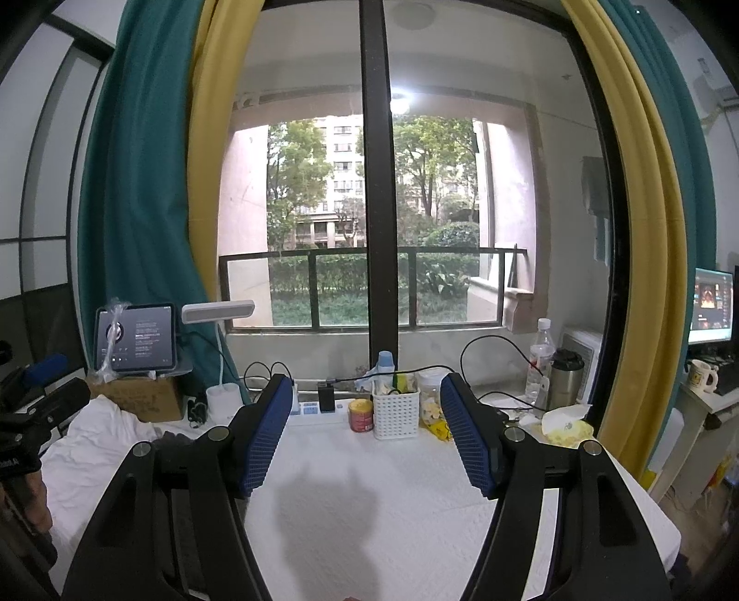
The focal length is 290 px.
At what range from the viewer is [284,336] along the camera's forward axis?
2.448 feet

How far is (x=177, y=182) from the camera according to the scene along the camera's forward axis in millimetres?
480

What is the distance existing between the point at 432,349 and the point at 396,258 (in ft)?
0.837

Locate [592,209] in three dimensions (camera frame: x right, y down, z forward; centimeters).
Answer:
(72.1, -29.3, 66.0)

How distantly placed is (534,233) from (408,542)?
2.515ft

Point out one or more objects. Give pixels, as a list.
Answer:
- dark garment [173,439]

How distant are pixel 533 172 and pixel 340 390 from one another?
807 millimetres

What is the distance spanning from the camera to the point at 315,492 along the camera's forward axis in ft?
1.333

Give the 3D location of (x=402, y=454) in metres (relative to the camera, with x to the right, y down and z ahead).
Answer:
(0.073, 0.303, 0.508)

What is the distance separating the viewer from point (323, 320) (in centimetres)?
74.5

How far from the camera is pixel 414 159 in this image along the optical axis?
0.632m

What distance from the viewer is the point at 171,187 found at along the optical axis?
0.474 meters

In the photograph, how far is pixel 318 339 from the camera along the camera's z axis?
2.461 feet

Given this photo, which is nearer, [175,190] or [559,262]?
[175,190]

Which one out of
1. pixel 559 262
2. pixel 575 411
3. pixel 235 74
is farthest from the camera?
pixel 559 262

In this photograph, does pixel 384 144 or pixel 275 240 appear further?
pixel 275 240

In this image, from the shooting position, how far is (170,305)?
596 millimetres

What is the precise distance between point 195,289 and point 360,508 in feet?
1.802
